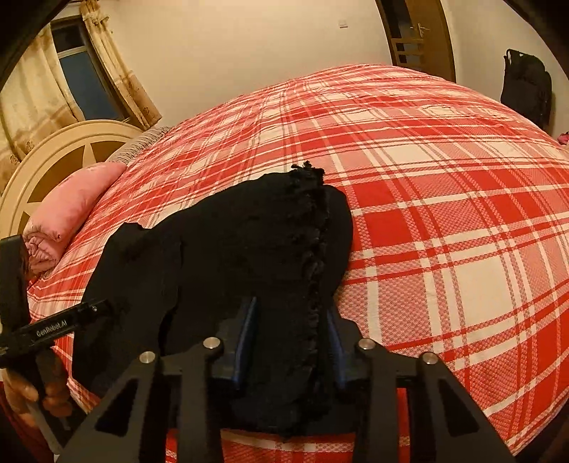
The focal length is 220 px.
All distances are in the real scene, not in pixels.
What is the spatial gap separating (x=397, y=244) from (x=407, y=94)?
47.5 cm

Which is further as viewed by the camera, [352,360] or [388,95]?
[388,95]

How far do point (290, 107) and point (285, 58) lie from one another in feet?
5.908

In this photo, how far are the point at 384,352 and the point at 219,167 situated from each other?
0.362m

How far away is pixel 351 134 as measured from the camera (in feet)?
0.891

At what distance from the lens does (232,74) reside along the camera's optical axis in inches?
59.25

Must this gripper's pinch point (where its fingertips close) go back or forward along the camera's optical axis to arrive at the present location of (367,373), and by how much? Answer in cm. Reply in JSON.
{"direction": "back", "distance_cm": 6.8}

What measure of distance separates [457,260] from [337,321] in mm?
101

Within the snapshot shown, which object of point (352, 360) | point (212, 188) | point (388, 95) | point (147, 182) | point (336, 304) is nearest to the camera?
point (352, 360)

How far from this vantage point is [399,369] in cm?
6.2

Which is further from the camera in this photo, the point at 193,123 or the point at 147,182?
the point at 193,123

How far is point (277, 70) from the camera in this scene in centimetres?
159.5

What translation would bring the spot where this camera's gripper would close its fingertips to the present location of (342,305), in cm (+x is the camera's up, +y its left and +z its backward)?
(-0.1, -3.4, -0.1)

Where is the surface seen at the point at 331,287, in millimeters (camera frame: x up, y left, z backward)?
(-25, -26, -126)

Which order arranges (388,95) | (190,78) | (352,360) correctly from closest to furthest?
(352,360), (388,95), (190,78)

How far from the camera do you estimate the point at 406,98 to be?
34.9 cm

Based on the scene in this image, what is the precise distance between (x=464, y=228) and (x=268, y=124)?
415 mm

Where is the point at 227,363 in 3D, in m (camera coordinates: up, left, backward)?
(-0.042, 0.021, -0.068)

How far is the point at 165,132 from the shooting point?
1166mm

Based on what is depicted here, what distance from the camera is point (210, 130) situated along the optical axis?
613 mm

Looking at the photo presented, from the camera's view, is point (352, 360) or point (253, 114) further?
point (253, 114)

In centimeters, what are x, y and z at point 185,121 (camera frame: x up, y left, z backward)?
(87.9, 72.4, -125.3)

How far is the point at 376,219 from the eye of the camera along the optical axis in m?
0.161

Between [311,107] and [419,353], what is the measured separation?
1.601 feet

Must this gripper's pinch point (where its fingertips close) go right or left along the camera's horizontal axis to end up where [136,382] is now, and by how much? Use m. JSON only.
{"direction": "left", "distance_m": 0.054}

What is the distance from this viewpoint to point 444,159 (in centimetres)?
18.3

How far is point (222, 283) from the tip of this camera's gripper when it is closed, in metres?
0.047
